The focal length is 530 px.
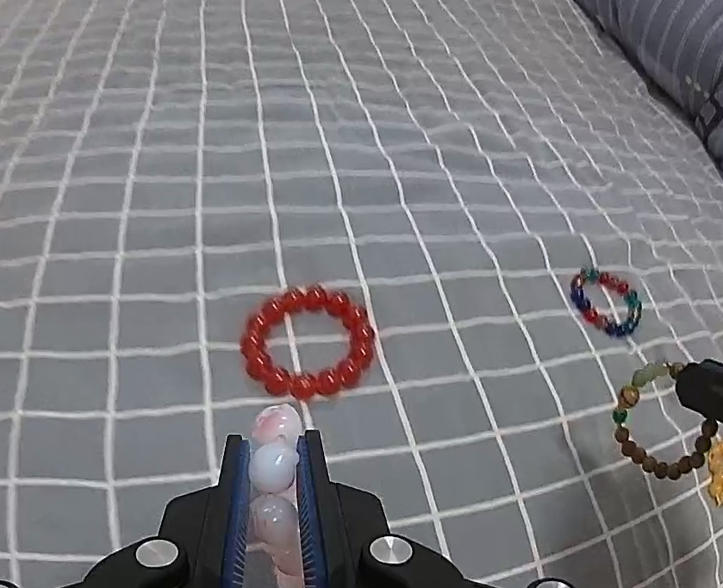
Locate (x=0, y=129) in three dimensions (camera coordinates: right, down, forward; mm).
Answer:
(-302, -150, 363)

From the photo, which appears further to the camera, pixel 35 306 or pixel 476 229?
pixel 476 229

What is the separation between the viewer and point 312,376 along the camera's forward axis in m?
0.269

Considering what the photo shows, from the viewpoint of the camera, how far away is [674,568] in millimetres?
247

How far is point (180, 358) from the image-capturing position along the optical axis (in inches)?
10.41

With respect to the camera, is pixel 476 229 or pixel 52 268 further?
pixel 476 229

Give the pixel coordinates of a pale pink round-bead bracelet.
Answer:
(274,476)

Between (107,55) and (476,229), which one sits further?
(107,55)

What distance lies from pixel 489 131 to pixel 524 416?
312 millimetres

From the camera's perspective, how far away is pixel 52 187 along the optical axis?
0.326 m

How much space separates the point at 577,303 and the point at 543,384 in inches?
3.38

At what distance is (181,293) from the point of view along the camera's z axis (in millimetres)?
292

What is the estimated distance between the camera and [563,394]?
0.303 metres

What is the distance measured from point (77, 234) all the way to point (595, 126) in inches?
22.31

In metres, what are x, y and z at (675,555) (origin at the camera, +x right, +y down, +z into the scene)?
(0.199, 0.150, 0.252)

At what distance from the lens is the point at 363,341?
292 millimetres

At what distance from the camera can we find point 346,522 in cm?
8.1

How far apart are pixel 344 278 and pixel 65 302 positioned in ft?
0.551
